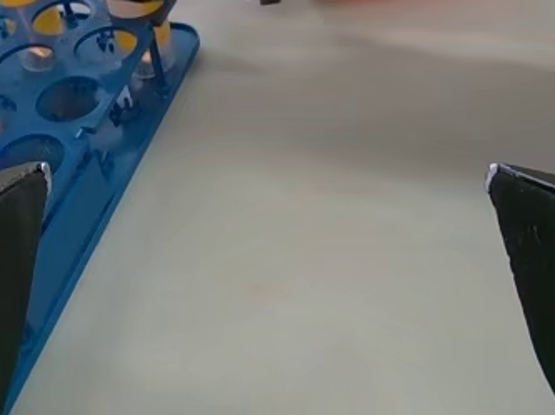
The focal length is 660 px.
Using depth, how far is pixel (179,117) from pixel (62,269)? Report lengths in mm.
Estimated: 110mm.

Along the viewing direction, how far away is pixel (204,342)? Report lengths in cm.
Depth: 24.5cm.

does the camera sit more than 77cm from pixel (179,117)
no

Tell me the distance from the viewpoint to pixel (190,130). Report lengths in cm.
I'd estimate 31.8cm.

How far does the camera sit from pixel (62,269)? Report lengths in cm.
It's roughly 24.6cm from the lens.

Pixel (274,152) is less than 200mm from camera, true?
no

